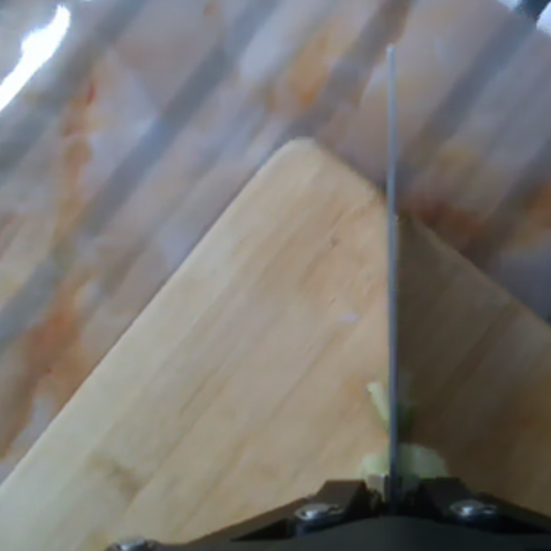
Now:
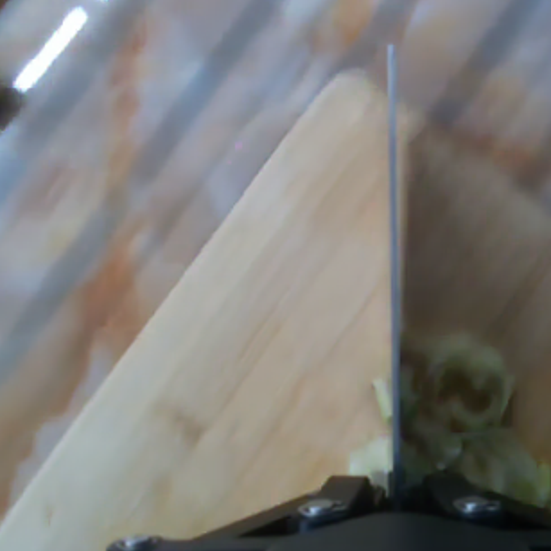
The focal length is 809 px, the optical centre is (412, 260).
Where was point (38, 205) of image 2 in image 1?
out of view
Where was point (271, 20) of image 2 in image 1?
[231, 75]
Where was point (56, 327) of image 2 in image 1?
[0, 373]
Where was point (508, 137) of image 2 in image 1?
[462, 204]
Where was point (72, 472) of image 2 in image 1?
[5, 524]
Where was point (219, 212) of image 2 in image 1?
[169, 266]
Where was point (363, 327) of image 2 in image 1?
[304, 392]
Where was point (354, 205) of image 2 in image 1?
[301, 269]
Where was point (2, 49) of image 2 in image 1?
out of view
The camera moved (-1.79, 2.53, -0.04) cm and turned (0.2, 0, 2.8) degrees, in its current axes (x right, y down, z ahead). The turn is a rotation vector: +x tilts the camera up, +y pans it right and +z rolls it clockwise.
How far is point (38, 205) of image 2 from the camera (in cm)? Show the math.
Same point in image 1: out of view, so can't triangulate
Estimated depth ≈ 30.1 cm
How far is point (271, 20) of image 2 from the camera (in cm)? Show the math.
Same point in image 1: (231, 75)
Lens distortion: small
With the camera's turn undone = (231, 75) rotated by (-0.2, 0, -2.8) degrees = (222, 87)
Disparity in y = 87 − 20 = 67 px
Pixels from centre = 87 − 260 = -173 px
Depth = (focal length × move down − pixels from centre × move ahead) ÷ disparity = (809 × 2.53 − (-173) × (-0.04)) ÷ 67 = (2046.77 − 6.92) ÷ 67 = 2039.85 ÷ 67 = 30.4 cm
